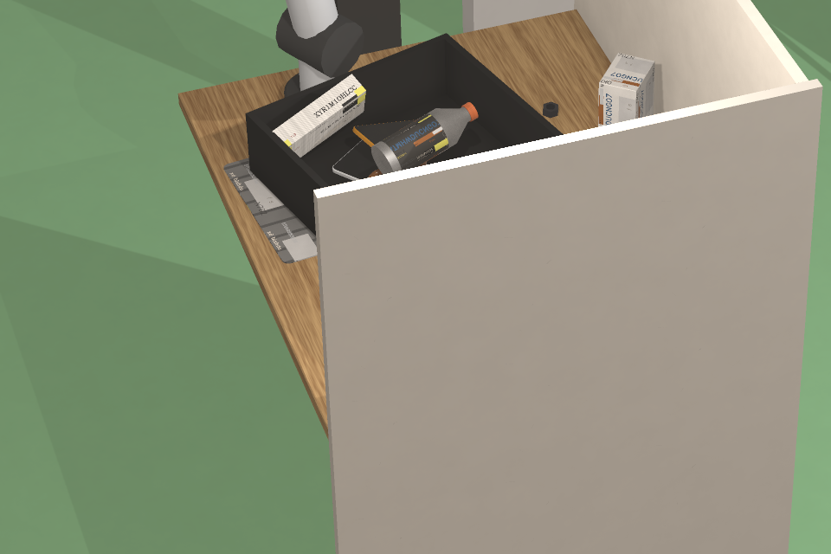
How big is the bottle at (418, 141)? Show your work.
Actual size ≈ 18.9 cm
Edges: (377, 166), (475, 108)
Apparent size = √((475 - 377)² + (166 - 108)²) = 114 px
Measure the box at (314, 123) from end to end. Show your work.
Actual size ≈ 16.2 cm
Edges: (287, 143), (364, 88)
Apparent size = √((364 - 287)² + (143 - 88)²) = 95 px
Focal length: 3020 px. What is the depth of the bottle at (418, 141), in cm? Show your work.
Depth = focal length × actual size / apparent size = 3020 × 18.9 / 114 = 500.7 cm
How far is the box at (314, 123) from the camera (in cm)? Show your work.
Depth = focal length × actual size / apparent size = 3020 × 16.2 / 95 = 515.0 cm
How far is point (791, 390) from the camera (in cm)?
478.5
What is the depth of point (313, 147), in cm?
506.3
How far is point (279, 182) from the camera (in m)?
5.002
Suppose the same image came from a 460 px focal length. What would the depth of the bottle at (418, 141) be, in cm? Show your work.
Depth = focal length × actual size / apparent size = 460 × 18.9 / 114 = 76.3 cm
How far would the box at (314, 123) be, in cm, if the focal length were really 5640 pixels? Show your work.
Depth = focal length × actual size / apparent size = 5640 × 16.2 / 95 = 961.8 cm
